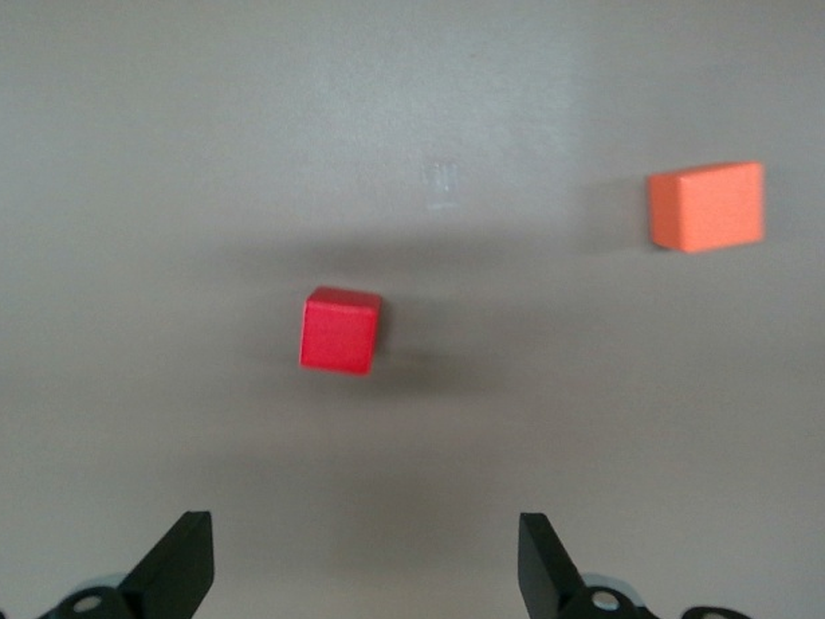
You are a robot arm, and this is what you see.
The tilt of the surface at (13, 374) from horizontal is 0°.
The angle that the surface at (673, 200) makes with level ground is 85°.
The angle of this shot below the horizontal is 76°.
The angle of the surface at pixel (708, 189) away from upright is 88°.
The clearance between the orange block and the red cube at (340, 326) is 19.6 cm.
